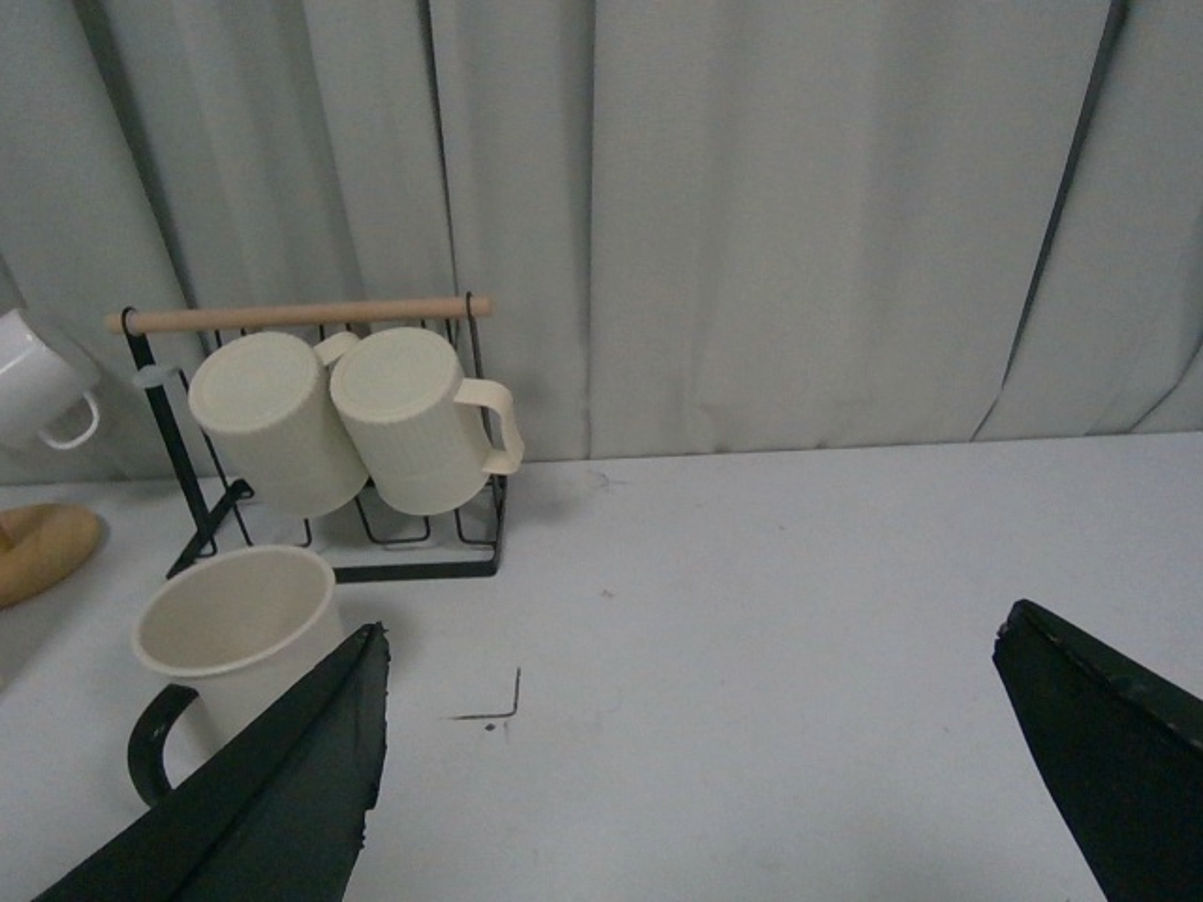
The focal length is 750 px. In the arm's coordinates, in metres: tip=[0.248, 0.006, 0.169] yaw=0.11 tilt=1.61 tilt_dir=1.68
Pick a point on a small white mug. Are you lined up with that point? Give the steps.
Small white mug: pixel (406, 403)
Spot straight below the gripper: below the image
Gap right in the image ≈ -0.120 m
Gap up in the image ≈ 0.305 m
Image right, in the arm's axes = (cos(yaw), sin(yaw)) = (cos(0.11), sin(0.11)) = (0.994, 0.110)
Image up, in the arm's axes = (-sin(yaw), cos(yaw)) = (-0.110, 0.994)
Move = gap right * image right + gap up * image up = -0.120 * (0.994, 0.110) + 0.305 * (-0.110, 0.994) = (-0.153, 0.290) m
New position = tip + move = (0.248, 0.006) + (-0.153, 0.290) = (0.095, 0.296) m
Distance to move = sqrt((-0.153)^2 + 0.290^2) = 0.328 m
Lined up (within 0.02 m)? 0.328 >= 0.02, so no
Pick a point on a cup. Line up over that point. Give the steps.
Cup: pixel (260, 389)
Spot straight below the gripper: below the image
Gap right in the image ≈ -0.204 m
Gap up in the image ≈ 0.311 m
Image right, in the arm's axes = (cos(yaw), sin(yaw)) = (cos(0.11), sin(0.11)) = (0.994, 0.110)
Image up, in the arm's axes = (-sin(yaw), cos(yaw)) = (-0.110, 0.994)
Move = gap right * image right + gap up * image up = -0.204 * (0.994, 0.110) + 0.311 * (-0.110, 0.994) = (-0.237, 0.287) m
New position = tip + move = (0.248, 0.006) + (-0.237, 0.287) = (0.011, 0.293) m
Distance to move = sqrt((-0.237)^2 + 0.287^2) = 0.372 m
Already lined up (within 0.02 m)? 0.372 >= 0.02, so no
